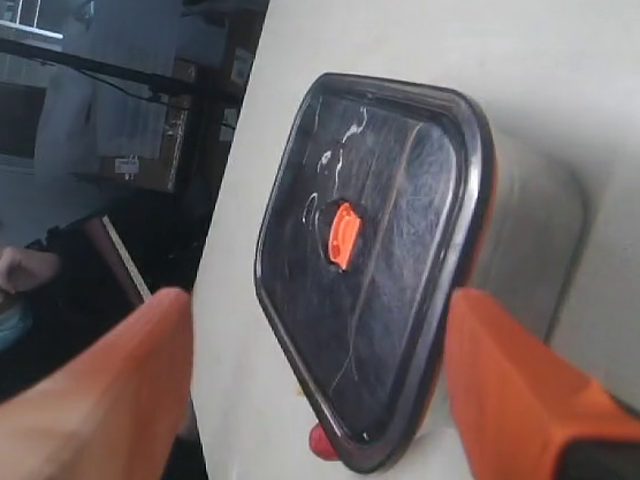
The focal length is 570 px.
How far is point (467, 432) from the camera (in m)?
0.106
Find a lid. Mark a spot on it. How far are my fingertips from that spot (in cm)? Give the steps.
Where the fingertips would meet: at (323, 330), depth ≈ 12.0 cm
Lid: at (403, 192), depth ≈ 22.8 cm
Ahead = object depth - fingertip depth = 22.8 - 12.0 = 10.8 cm
Right of the fingertips ≈ 3.2 cm
Down from the fingertips ≈ -2.7 cm
Total distance = sqrt(ahead^2 + right^2 + down^2) = sqrt(10.8^2 + 3.2^2 + (-2.7)^2) = 11.6 cm
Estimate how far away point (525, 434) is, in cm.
8.2
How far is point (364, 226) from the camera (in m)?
0.252
